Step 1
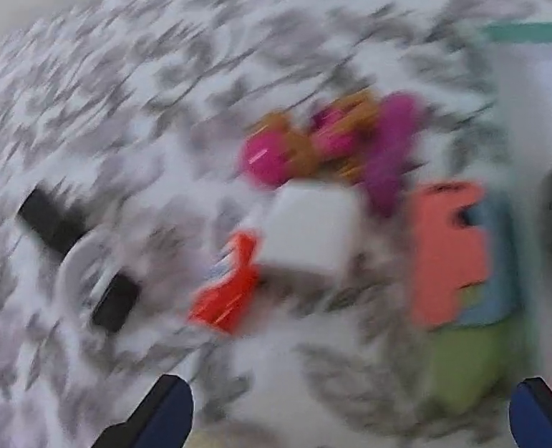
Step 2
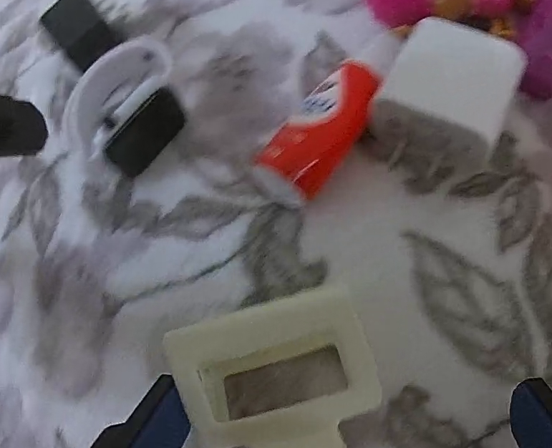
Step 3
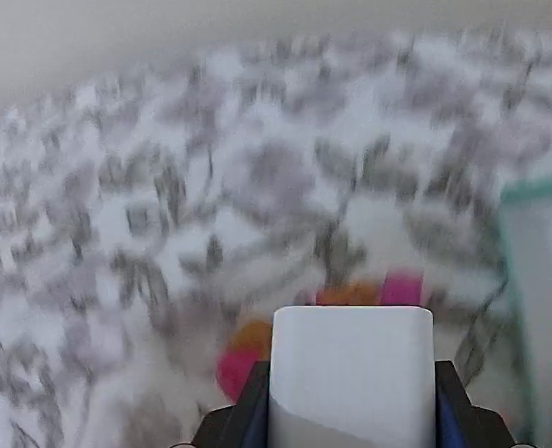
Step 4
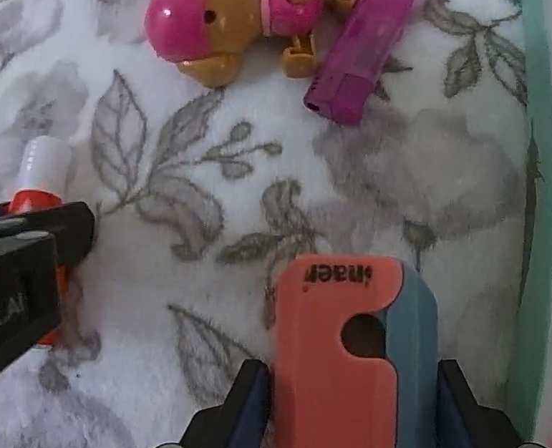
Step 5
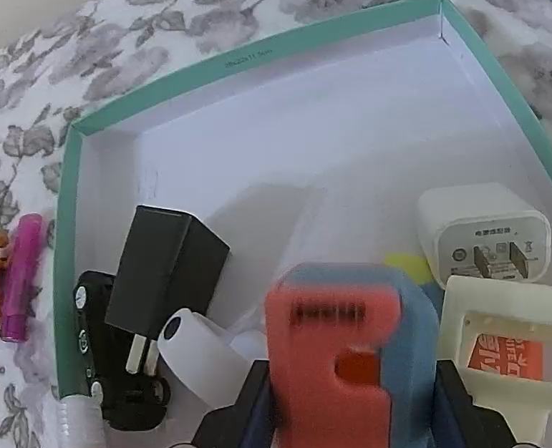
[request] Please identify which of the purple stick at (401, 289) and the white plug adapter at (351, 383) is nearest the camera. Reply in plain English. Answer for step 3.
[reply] The white plug adapter is nearer.
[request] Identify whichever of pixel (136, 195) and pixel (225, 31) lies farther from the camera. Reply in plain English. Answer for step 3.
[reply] Pixel (225, 31) lies farther out.
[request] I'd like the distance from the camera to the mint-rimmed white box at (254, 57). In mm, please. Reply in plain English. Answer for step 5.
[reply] It's about 234 mm away.
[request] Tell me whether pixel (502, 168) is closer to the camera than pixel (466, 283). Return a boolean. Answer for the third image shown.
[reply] False
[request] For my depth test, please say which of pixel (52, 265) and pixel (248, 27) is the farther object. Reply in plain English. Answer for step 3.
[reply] The more distant is pixel (248, 27).
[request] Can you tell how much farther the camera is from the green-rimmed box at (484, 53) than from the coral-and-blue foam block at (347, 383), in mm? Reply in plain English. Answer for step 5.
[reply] By about 94 mm.
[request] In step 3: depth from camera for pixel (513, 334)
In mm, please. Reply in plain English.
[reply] I'd say 181 mm.
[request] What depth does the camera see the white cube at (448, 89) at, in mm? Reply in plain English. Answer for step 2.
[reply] 125 mm.
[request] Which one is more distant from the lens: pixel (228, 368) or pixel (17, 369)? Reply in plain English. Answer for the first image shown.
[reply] Pixel (17, 369) is further away.
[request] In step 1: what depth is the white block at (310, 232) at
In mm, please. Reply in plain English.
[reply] Its depth is about 198 mm.
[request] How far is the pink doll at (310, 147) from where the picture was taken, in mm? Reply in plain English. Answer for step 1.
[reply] Approximately 225 mm.
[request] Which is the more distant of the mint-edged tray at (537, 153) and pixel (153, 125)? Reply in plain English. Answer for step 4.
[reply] I'd go with pixel (153, 125).
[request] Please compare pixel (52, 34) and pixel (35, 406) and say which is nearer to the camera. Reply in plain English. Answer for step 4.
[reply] Closer: pixel (35, 406)
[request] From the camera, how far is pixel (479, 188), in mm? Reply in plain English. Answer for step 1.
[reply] The camera is 184 mm from pixel (479, 188).
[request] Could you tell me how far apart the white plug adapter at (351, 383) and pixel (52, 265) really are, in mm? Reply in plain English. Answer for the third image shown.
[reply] Roughly 301 mm.
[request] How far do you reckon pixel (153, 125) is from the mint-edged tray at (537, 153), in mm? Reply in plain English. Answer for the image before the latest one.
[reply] 130 mm or so.
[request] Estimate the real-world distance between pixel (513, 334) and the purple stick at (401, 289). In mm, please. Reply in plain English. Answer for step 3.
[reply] They're about 59 mm apart.
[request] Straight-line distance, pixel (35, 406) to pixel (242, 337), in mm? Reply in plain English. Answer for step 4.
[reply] Somewhere around 83 mm.
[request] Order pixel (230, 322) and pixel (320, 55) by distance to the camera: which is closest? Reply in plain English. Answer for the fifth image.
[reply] Pixel (230, 322) is closer to the camera.
